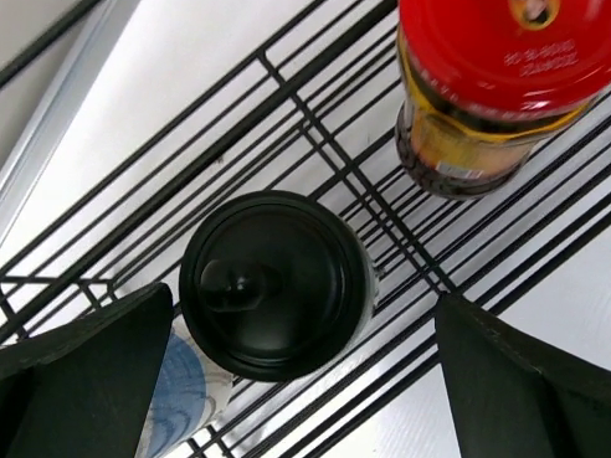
(1) Is point (251,1) less than 80 centimetres out from the lens? Yes or no?
Solution: Yes
(2) the camera and point (308,212) more than 7 centimetres apart? Yes or no?
Solution: Yes
(3) Checking: how far is point (86,225) from my camera right now (cm)? No need to be exact. Say it as you would aloud.
Solution: Forty-four centimetres
(4) Now determine: point (378,68) or point (518,153), which is farther from the camera?
Solution: Point (378,68)
(5) distance from camera to point (393,340) (cm)? No need to be exact. Say it as you would aloud.
Solution: Thirty-nine centimetres
(6) What is the distance between the camera and point (520,204) (cm)? No need to be exact. Say it as you would aloud.
Solution: Thirty-eight centimetres
